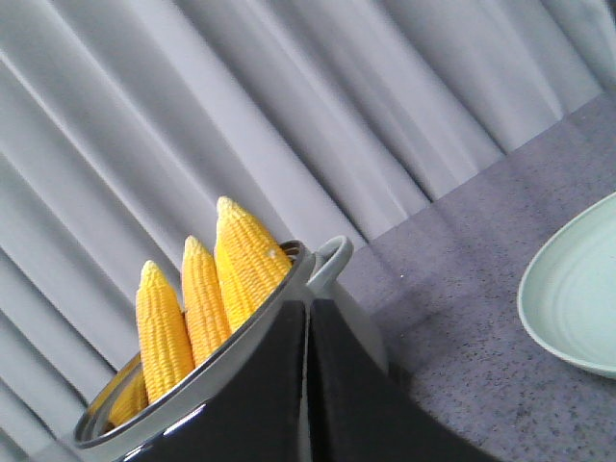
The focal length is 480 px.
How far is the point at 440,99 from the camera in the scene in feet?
2.323

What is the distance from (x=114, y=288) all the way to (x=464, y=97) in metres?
0.728

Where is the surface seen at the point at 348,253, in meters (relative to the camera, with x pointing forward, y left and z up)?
(0.372, -0.031, -0.029)

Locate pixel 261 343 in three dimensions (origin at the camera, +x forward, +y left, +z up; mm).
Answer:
(93, 9, -25)

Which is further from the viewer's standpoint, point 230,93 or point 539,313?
point 230,93

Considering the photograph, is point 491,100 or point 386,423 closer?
point 386,423

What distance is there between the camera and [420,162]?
0.758 m

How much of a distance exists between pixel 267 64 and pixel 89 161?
0.343 metres

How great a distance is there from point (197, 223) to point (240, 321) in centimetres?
45.4

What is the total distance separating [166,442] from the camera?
0.200 feet

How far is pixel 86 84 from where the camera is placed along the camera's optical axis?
799mm

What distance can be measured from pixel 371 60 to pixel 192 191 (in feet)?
1.200

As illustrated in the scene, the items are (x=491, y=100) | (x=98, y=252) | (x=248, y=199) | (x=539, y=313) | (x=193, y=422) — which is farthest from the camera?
(x=98, y=252)

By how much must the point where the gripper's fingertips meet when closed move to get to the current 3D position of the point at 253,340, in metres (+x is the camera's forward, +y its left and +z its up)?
(0.195, 0.037, -0.051)

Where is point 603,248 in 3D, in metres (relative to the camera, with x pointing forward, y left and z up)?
(0.350, -0.212, -0.023)

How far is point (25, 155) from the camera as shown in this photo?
2.825 ft

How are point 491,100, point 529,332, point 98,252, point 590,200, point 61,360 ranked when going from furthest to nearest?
point 61,360, point 98,252, point 491,100, point 590,200, point 529,332

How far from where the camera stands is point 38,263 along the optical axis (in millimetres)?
927

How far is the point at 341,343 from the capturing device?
93 mm

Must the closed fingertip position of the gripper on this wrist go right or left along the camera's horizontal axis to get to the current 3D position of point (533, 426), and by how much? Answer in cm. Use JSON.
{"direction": "right", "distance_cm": 12.8}

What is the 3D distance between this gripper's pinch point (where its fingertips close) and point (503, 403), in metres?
0.240

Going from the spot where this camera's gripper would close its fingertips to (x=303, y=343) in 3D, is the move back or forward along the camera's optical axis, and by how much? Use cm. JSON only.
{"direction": "back", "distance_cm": 2.5}

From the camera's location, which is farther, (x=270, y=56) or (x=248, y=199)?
(x=248, y=199)

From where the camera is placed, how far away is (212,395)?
0.298 metres

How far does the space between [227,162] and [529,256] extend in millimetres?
519

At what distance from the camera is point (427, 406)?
1.156ft

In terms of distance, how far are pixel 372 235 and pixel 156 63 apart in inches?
17.73
